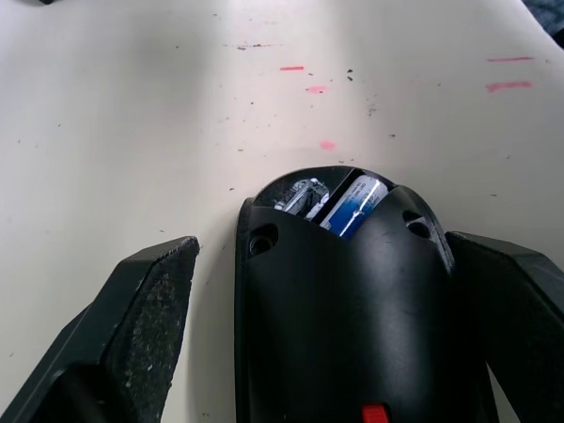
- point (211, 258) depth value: 12.3 centimeters
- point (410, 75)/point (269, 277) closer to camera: point (269, 277)
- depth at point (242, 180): 14.1 centimeters
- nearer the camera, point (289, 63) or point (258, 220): point (258, 220)
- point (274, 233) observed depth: 10.1 centimeters
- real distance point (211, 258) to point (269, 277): 3.6 centimeters
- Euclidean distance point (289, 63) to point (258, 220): 11.2 centimeters
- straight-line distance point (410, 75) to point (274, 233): 11.9 centimeters
